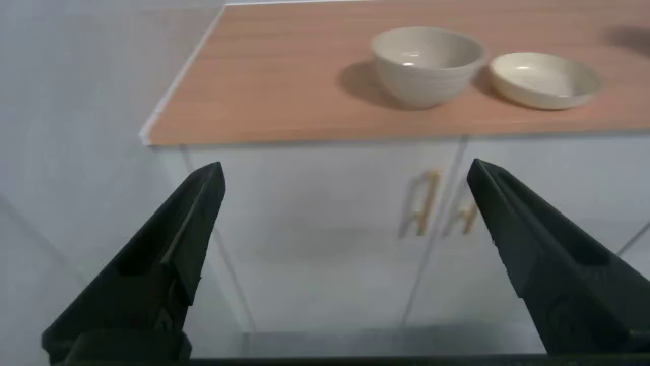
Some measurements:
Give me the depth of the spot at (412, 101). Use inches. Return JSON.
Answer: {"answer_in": 16.0}
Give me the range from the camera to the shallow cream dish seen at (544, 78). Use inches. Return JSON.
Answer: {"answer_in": 18.2}
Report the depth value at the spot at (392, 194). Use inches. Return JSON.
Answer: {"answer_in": 19.1}
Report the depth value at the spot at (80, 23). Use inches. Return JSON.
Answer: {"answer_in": 9.9}
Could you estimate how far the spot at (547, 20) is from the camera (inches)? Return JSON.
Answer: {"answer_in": 26.1}
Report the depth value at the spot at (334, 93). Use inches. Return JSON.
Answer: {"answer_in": 17.0}
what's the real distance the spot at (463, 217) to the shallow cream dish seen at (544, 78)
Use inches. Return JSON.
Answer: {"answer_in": 9.1}
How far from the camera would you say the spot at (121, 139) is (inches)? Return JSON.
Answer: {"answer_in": 12.2}
